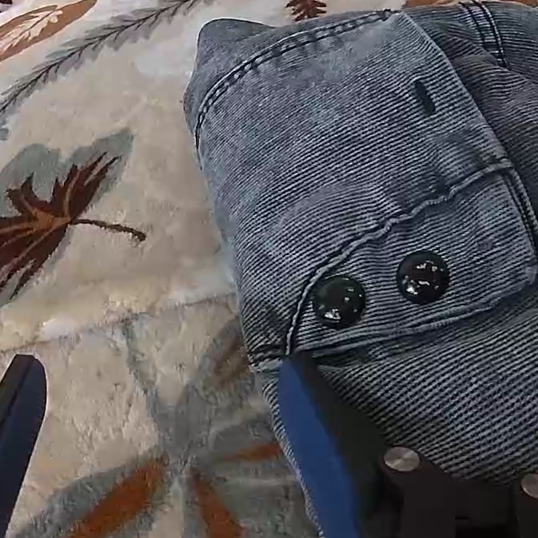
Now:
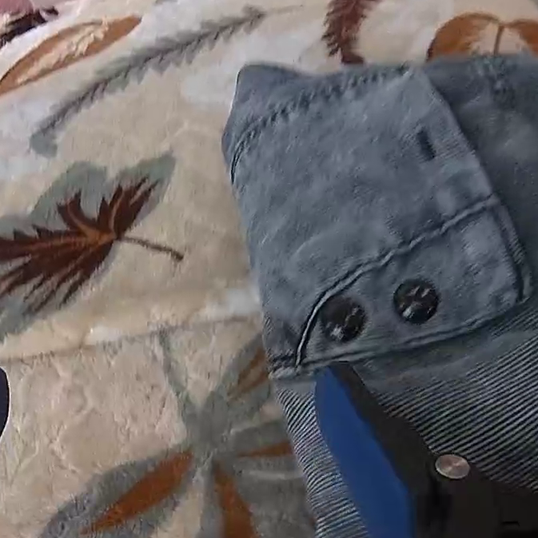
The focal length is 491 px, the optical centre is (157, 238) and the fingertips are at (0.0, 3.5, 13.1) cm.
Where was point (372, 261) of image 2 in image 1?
[369, 232]
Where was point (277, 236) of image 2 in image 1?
[253, 205]
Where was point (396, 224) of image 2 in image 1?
[393, 189]
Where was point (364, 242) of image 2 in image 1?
[358, 210]
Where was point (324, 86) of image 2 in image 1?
[297, 34]
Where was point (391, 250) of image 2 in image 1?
[390, 219]
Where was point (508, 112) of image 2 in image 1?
[505, 66]
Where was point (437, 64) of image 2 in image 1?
[423, 11]
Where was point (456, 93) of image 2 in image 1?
[449, 42]
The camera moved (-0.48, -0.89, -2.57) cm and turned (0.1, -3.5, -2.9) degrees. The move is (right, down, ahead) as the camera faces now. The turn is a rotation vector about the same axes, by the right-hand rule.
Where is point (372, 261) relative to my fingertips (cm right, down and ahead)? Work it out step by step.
Match in image 1: (369, 232)
Lens distortion: too large to triangulate
Depth by eye ≈ 14.5 cm
Right of the camera ≈ 6.8 cm
Down from the camera ≈ 0.7 cm
Offset = (right, down, depth) - fingertips = (6.8, 0.7, 14.5) - (0.0, 3.5, 13.1) = (6.8, -2.8, 1.4) cm
If I closed now, would that point be between the fingertips? no
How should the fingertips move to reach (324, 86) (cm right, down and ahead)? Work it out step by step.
Match in image 1: (297, 34)
Lens distortion: too large to triangulate
Depth by eye ≈ 19.2 cm
Right of the camera ≈ 7.0 cm
Down from the camera ≈ -6.4 cm
Offset = (right, down, depth) - fingertips = (7.0, -6.4, 19.2) - (0.0, 3.5, 13.1) = (7.0, -9.9, 6.1) cm
If I closed now, would that point be between the fingertips? no
